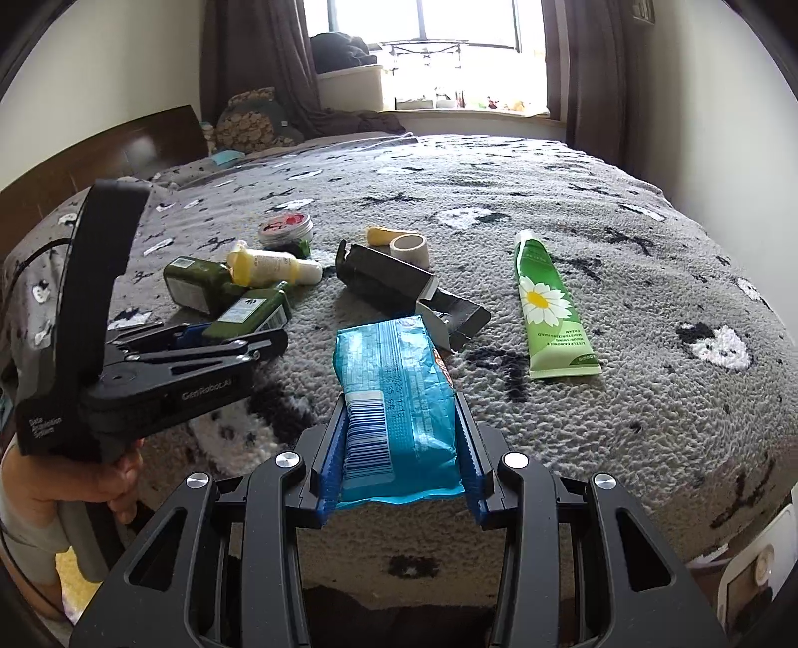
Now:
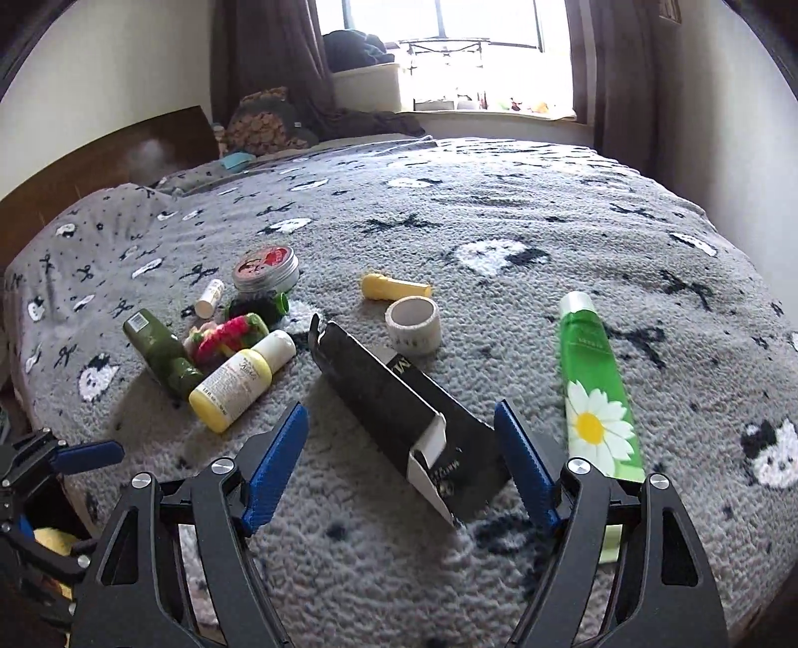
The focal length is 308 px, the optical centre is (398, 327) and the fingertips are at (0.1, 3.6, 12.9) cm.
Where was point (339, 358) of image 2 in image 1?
[362, 263]
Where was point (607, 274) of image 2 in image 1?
[557, 229]
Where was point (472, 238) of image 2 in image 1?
[449, 206]
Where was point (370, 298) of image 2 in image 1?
[374, 244]
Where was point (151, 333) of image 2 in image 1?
[201, 265]
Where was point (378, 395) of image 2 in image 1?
[392, 275]
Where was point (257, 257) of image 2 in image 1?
[277, 221]
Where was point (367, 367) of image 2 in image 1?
[384, 263]
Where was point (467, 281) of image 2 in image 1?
[446, 232]
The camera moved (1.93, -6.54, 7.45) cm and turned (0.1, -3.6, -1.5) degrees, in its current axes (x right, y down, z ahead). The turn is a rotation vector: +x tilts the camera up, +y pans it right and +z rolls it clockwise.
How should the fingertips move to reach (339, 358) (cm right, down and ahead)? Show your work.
Match in image 1: (362, 263)
Lens distortion: small
Without the rotation = (362, 263) rotated by (-0.1, 3.6, 1.5) degrees = (383, 263)
Shift in y = 263 - 358 = -95 px
Pixels from centre = 263 - 327 = -64 px
Depth = (focal length * move down - pixels from centre * move ahead) / shift = (308 * (-6.54) - (-64) * 7.45) / (-95) = (-2014.32 - (-476.8)) / (-95) = -1537.52 / (-95) = 16.2 cm
Right of the camera = (x - centre x) * depth / focal length = (339 - 398) * 16.2 / 308 = -3.1 cm
Down from the camera = (y - centre y) * depth / focal length = (358 - 327) * 16.2 / 308 = 1.6 cm
From the fingertips = (right, down, depth) - fingertips = (-3.1, 1.6, 16.2) - (0.1, 3.6, 12.9) = (-3.2, -2.0, 3.3) cm
Between the fingers? no
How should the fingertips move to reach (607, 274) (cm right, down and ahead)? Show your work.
Match in image 1: (557, 229)
Lens distortion: too large to triangulate
Estimated depth ~ 24.5 cm
Right of the camera ~ 20.2 cm
Down from the camera ~ -5.2 cm
From the fingertips = (right, down, depth) - fingertips = (20.2, -5.2, 24.5) - (0.1, 3.6, 12.9) = (20.1, -8.8, 11.6) cm
Between the fingers? no
